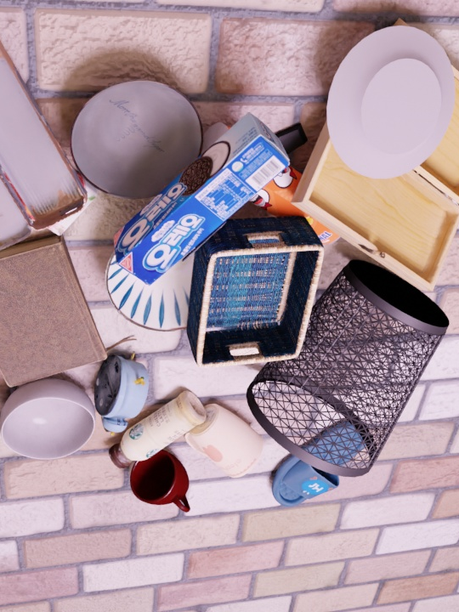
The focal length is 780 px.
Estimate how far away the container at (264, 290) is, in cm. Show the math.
Opposite edges: (255, 217), (255, 363)
Real size parallel to the image plane ≈ 18.3 cm
Apparent size = 363 − 217 = 146 px
Distance from the camera = focal length × real size ÷ apparent size = 780 × 18.3 ÷ 146 = 97.8 cm
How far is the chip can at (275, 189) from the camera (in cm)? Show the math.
Opposite edges: (210, 127), (338, 237)
Real size parallel to the image plane ≈ 21.0 cm
Apparent size = √((338 − 210)² + (237 − 127)²) = 169 px
Distance from the camera = focal length × real size ÷ apparent size = 780 × 21.0 ÷ 169 = 96.9 cm
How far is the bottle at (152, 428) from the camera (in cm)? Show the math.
Opposite edges: (112, 460), (201, 401)
Real size parallel to the image plane ≈ 16.6 cm
Apparent size = √((201 − 112)² + (460 − 401)²) = 107 px
Distance from the camera = focal length × real size ÷ apparent size = 780 × 16.6 ÷ 107 = 121.0 cm
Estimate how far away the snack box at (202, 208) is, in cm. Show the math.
Opposite edges: (125, 269), (274, 133)
Real size parallel to the image plane ≈ 23.0 cm
Apparent size = √((274 − 125)² + (269 − 133)²) = 202 px
Distance from the camera = focal length × real size ÷ apparent size = 780 × 23.0 ÷ 202 = 88.8 cm
